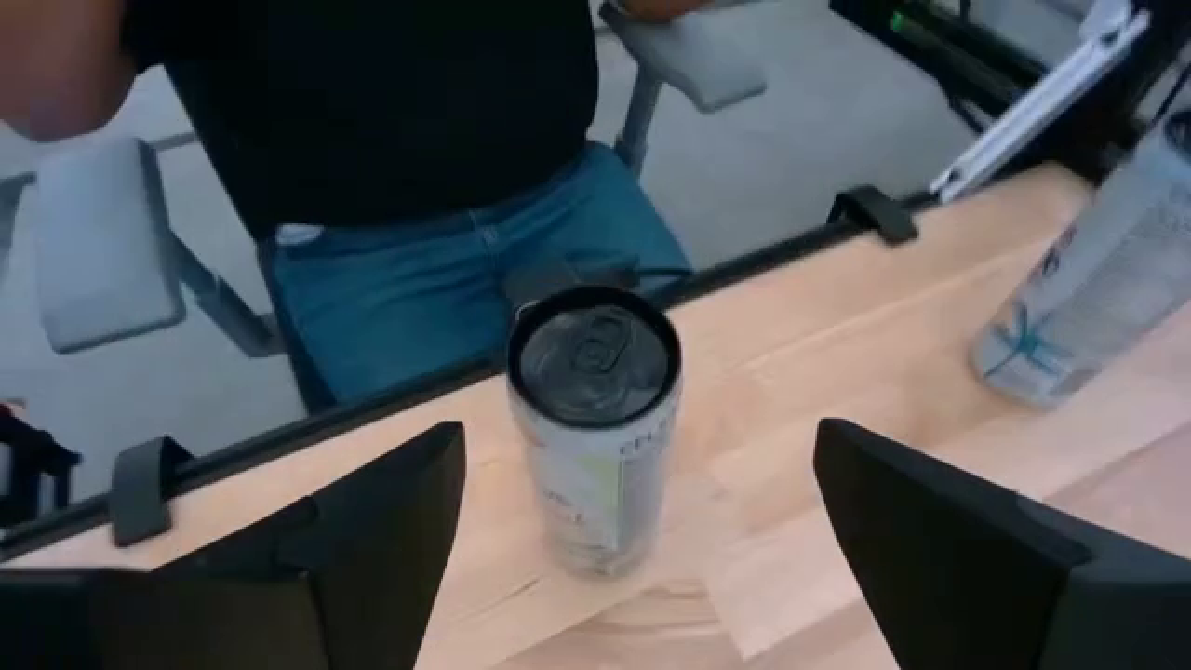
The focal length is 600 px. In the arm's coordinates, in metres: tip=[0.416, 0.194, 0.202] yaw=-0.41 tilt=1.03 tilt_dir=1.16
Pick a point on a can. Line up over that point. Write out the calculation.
Can: pixel (592, 341)
Going straight down, the gripper lands at: (612, 660)
Error right in the picture ≈ -0.010 m
Error up in the picture ≈ 0.065 m
Picture right, in the arm's axes = (cos(yaw), sin(yaw)) = (cos(-0.41), sin(-0.41)) = (0.917, -0.399)
Picture up, in the arm's axes = (-sin(yaw), cos(yaw)) = (0.399, 0.917)
Move = error right × picture right + error up × picture up = -0.010 × (0.917, -0.399) + 0.065 × (0.399, 0.917) = (0.017, 0.064) m
New position = tip + move = (0.416, 0.194) + (0.017, 0.064) = (0.433, 0.258) m
Length of the move = √(0.017² + 0.064²) = 0.066 m
Already lined up (within 0.02 m)? 0.066 ≥ 0.02, so no
